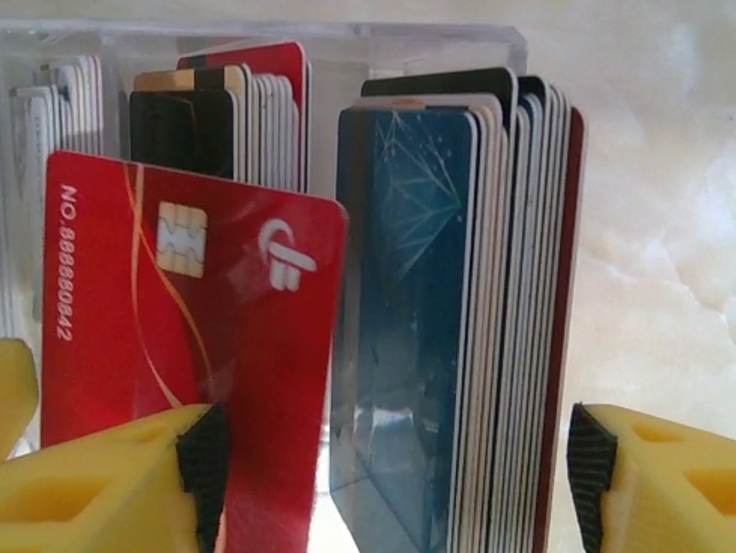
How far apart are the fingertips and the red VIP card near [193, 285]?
~4.0 cm.

